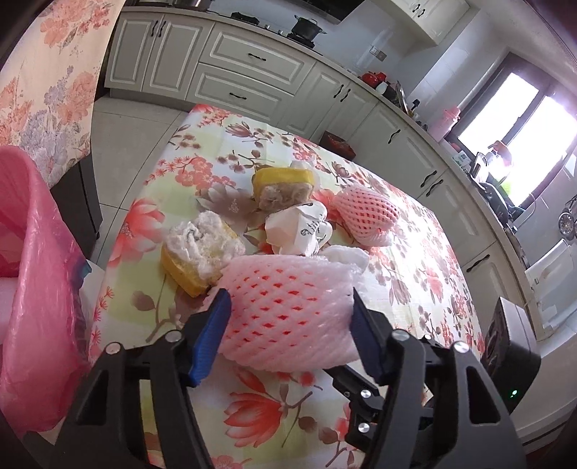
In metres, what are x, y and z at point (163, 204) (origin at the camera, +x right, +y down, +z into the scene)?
(-0.126, -0.034, 0.201)

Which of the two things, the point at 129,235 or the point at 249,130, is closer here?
the point at 129,235

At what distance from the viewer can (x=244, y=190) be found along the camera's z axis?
0.269 meters

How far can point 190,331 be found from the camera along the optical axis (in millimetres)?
79

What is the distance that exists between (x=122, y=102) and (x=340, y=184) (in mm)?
1769

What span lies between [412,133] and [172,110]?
1.649m

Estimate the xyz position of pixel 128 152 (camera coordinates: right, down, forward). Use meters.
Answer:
(-0.866, -0.462, 0.920)

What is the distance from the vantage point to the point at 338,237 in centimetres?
30.4

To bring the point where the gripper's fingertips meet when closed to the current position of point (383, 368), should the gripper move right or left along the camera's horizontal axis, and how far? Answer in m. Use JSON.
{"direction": "right", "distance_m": 0.035}

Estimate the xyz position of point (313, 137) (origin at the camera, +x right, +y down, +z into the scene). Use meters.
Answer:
(0.216, -0.800, 1.657)

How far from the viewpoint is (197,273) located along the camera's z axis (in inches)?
6.08

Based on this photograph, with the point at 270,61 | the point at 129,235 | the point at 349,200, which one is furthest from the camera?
the point at 270,61

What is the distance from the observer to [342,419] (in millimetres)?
157

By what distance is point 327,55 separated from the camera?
1449mm

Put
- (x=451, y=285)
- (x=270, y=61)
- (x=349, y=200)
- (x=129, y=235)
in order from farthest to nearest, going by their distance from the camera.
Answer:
(x=270, y=61) → (x=451, y=285) → (x=349, y=200) → (x=129, y=235)

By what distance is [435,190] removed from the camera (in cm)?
91.4

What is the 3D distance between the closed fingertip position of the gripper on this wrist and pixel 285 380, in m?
0.093

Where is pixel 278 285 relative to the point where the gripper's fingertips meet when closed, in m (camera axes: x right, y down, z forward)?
(-0.004, -0.010, -0.015)

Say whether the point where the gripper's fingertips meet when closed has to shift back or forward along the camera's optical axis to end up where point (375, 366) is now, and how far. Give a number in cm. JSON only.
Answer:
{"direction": "back", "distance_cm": 5.9}

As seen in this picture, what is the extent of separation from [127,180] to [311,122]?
1.325 meters

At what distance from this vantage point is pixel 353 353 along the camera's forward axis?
0.112 metres

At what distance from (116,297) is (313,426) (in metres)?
0.198

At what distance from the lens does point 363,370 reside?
0.198 m

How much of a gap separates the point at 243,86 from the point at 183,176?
142.4cm

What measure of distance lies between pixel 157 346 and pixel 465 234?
1.063 m

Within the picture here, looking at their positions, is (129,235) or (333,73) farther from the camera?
(333,73)

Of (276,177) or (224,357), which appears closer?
(224,357)
